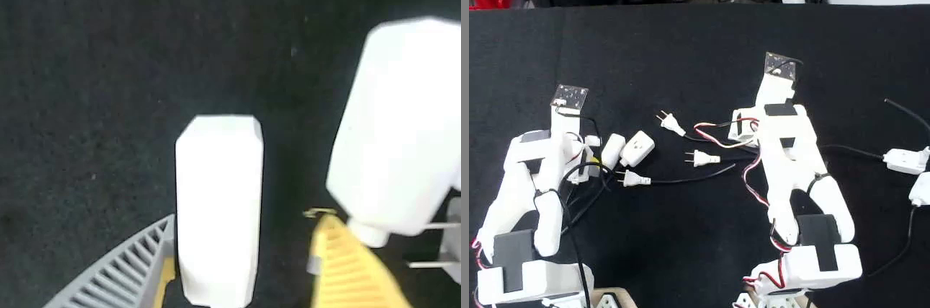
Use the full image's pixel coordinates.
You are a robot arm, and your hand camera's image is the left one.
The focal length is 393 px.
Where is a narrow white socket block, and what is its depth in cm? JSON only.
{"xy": [217, 207], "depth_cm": 9.9}
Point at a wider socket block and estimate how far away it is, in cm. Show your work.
Position in the image: (407, 137)
Endpoints: (394, 232), (433, 19)
Span in pixels = √((433 − 394)² + (232 − 19)²) = 217 px
Actual span ≈ 5.1 cm
Depth = focal length × actual span / span in pixels = 393 × 5.1 / 217 = 9.2 cm
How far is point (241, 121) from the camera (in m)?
0.100
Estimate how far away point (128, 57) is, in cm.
11.7
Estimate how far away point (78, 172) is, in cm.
12.8
